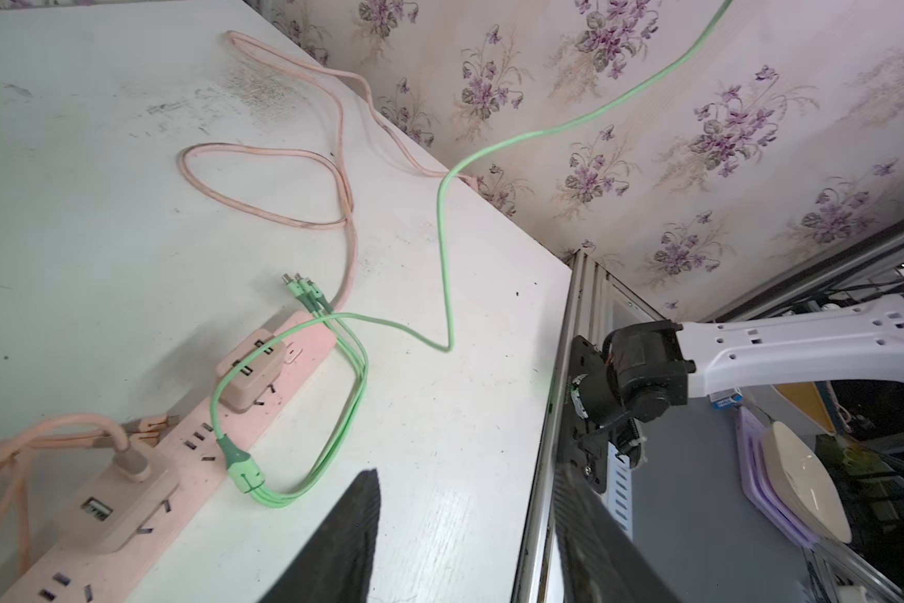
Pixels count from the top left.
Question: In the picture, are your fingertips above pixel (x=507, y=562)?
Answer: Yes

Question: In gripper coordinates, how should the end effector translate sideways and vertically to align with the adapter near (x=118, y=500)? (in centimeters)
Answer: Left 17.4 cm and down 7.8 cm

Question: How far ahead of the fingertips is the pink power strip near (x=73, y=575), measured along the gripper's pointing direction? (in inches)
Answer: 1.4 in

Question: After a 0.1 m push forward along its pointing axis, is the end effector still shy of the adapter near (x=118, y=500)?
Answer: No

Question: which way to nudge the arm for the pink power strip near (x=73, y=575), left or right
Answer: Left

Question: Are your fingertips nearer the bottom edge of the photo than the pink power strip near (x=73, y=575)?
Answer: No

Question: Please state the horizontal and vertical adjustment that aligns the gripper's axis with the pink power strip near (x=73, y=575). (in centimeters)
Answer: Left 20.6 cm and down 11.9 cm

